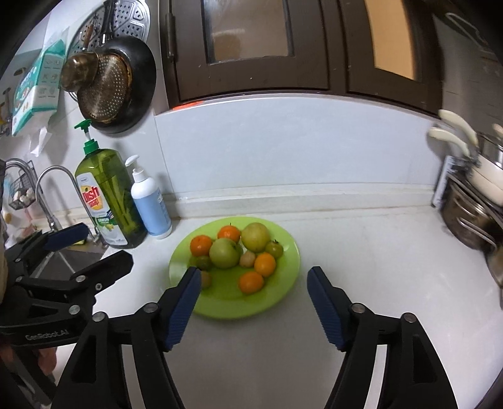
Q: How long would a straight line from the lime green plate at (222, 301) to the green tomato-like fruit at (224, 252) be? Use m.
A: 0.077 m
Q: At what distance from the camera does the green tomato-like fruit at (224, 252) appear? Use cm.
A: 29.3 cm
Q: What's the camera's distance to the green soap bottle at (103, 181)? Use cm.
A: 27.9 cm
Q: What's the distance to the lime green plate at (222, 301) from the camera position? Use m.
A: 0.255 m
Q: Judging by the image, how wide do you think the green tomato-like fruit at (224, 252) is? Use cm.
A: 4.9 cm
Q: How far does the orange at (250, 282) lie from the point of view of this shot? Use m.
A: 0.259 m
